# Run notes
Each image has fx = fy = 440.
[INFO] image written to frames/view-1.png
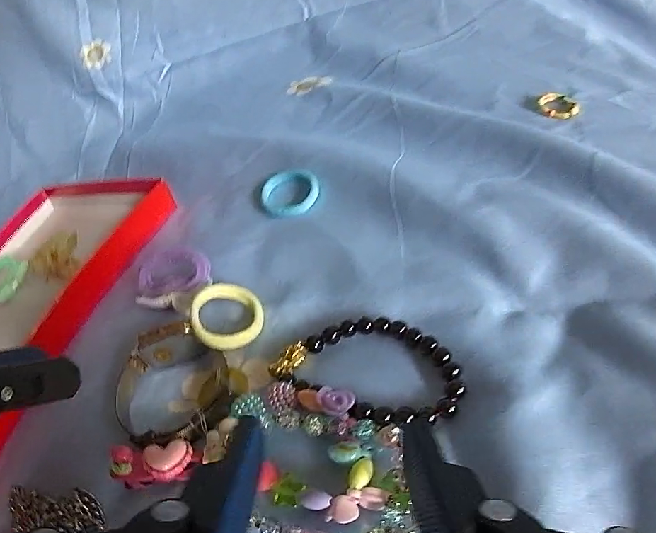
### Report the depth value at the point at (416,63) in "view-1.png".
approx. 35.2 cm

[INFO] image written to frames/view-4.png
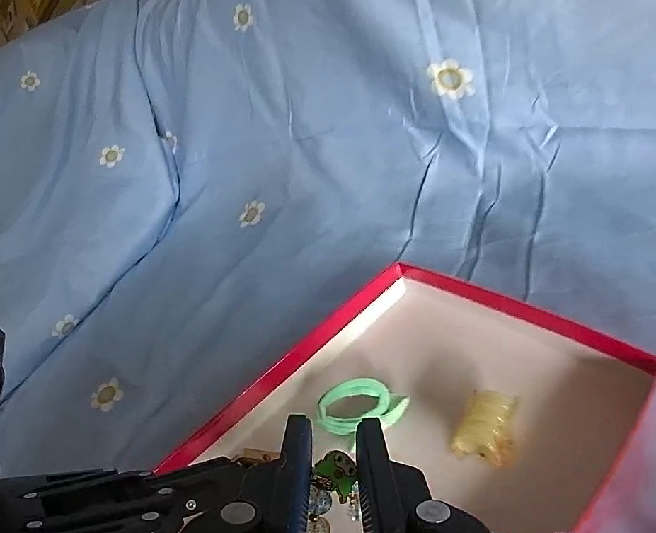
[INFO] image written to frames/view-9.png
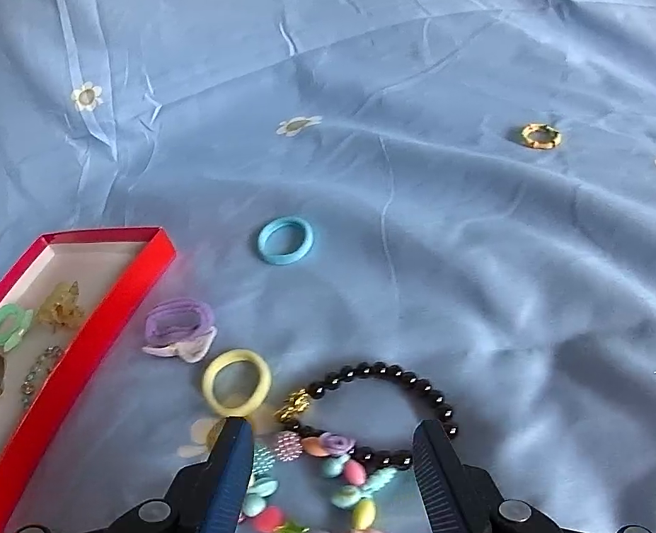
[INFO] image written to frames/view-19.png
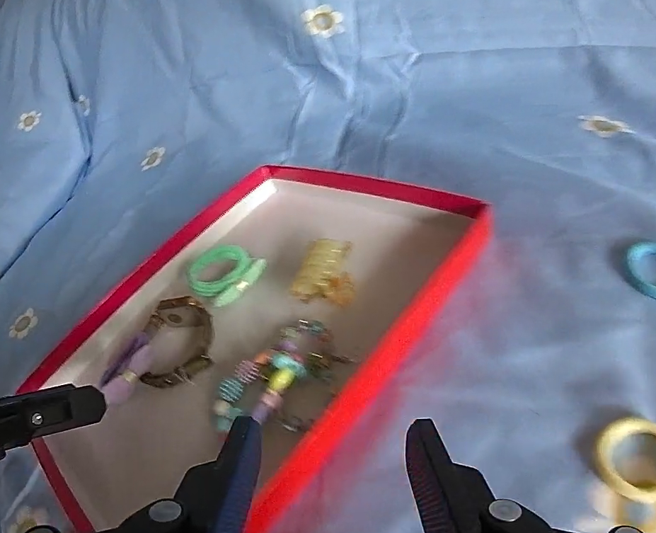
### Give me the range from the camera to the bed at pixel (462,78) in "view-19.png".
approx. 41.0 cm

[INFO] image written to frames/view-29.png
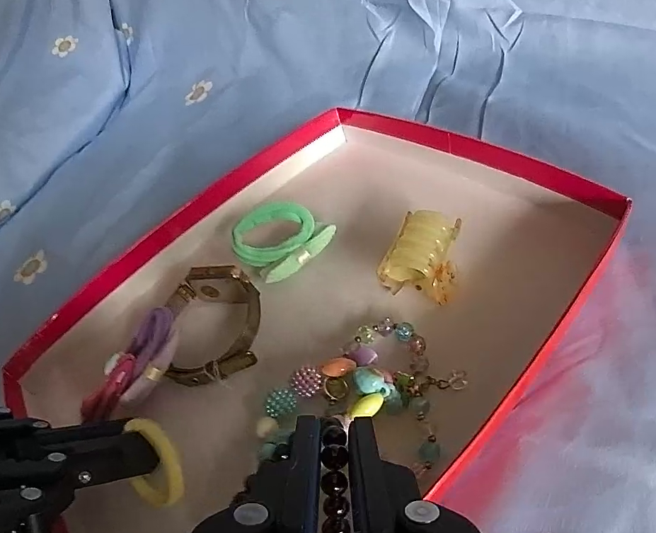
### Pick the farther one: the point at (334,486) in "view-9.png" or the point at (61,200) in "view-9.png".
the point at (61,200) in "view-9.png"

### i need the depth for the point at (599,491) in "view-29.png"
approx. 11.0 cm

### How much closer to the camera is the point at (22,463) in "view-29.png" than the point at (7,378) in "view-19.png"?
25.2 cm

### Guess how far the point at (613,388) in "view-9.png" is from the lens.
approx. 13.8 cm

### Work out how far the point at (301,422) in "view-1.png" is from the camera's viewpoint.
approx. 15.3 cm

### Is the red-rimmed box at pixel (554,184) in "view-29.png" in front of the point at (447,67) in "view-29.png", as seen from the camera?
yes

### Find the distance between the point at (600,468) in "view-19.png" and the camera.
approx. 13.6 cm

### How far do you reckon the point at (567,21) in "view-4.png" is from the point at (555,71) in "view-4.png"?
approx. 5.9 cm

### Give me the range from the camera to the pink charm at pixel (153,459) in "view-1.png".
approx. 15.0 cm

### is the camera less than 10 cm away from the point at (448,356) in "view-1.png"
no

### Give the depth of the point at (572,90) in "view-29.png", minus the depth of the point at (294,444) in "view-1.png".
13.7 cm

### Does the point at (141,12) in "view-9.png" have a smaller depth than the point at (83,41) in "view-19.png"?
yes

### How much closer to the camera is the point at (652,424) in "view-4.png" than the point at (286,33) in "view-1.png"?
26.4 cm

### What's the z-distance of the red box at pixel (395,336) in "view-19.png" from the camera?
approx. 19.8 cm

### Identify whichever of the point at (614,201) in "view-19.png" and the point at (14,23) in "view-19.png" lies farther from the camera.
the point at (14,23) in "view-19.png"

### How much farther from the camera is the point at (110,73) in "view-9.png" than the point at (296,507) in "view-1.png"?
37.2 cm

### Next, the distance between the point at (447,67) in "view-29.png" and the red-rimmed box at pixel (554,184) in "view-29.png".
approx. 22.3 cm

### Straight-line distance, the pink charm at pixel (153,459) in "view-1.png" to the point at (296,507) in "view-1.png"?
approx. 6.3 cm

